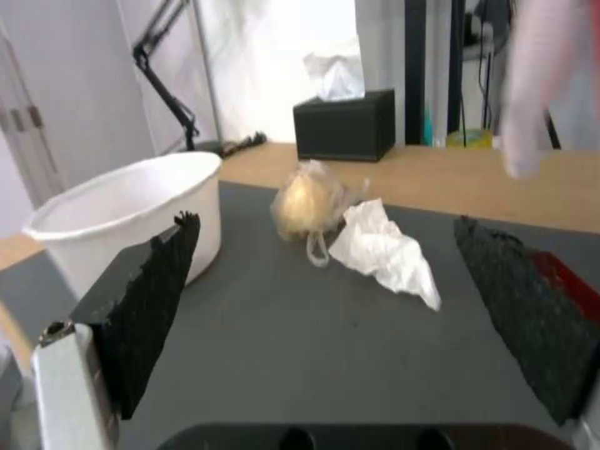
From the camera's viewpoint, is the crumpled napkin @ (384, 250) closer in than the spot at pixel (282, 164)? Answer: yes
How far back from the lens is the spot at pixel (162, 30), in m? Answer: around 0.820 m
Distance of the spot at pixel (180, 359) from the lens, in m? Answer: around 0.278 m
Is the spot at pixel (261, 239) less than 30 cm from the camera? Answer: no
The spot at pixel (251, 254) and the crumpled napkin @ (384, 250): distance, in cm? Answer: around 17.0 cm
